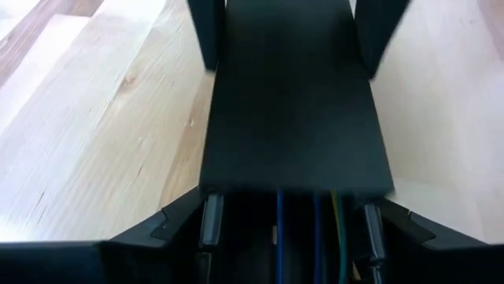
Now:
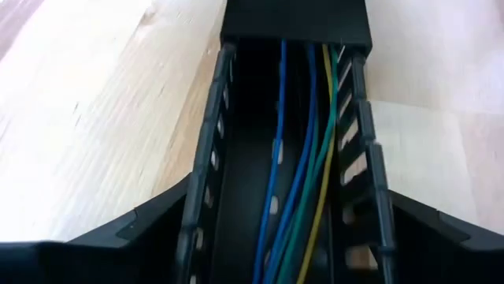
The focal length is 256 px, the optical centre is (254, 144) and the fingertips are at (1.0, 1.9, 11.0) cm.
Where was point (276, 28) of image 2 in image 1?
[271, 175]
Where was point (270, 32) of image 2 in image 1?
[262, 179]
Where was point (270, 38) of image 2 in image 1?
[263, 191]
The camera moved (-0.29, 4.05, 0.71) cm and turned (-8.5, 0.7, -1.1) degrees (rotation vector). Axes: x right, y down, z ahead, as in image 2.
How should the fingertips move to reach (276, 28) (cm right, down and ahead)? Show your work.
In image 1: (271, 175)
Lens distortion: small
Corrected for the turn = (271, 175) rotated by (8.5, -0.7, 1.1) degrees = (268, 137)
Shift in y = 137 - 28 = 109 px
Pixels from centre = 137 - 144 = -7 px
Depth = (focal length * move down - pixels from centre * move ahead) / shift = (256 * 4.05 - (-7) * 0.71) / 109 = (1036.8 - (-4.97)) / 109 = 1041.77 / 109 = 9.6 cm
Right of the camera = (x - centre x) * depth / focal length = (276 - 254) * 9.6 / 256 = 0.8 cm
Down from the camera = (y - centre y) * depth / focal length = (28 - 144) * 9.6 / 256 = -4.3 cm
Offset = (right, down, depth) - fingertips = (0.8, -4.3, 9.6) - (1.0, 1.9, 11.0) = (-0.2, -6.2, -1.4) cm
Is that point where the fingertips would close? no
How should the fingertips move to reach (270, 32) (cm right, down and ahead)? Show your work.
In image 1: (262, 179)
Lens distortion: small
Corrected for the turn = (262, 179) rotated by (8.5, -0.7, 1.1) degrees = (259, 141)
Shift in y = 141 - 32 = 109 px
Pixels from centre = 141 - 144 = -3 px
Depth = (focal length * move down - pixels from centre * move ahead) / shift = (256 * 4.05 - (-3) * 0.71) / 109 = (1036.8 - (-2.13)) / 109 = 1038.93 / 109 = 9.5 cm
Right of the camera = (x - centre x) * depth / focal length = (270 - 254) * 9.5 / 256 = 0.6 cm
Down from the camera = (y - centre y) * depth / focal length = (32 - 144) * 9.5 / 256 = -4.2 cm
Offset = (right, down, depth) - fingertips = (0.6, -4.2, 9.5) - (1.0, 1.9, 11.0) = (-0.4, -6.1, -1.5) cm
Is that point where the fingertips would close? no
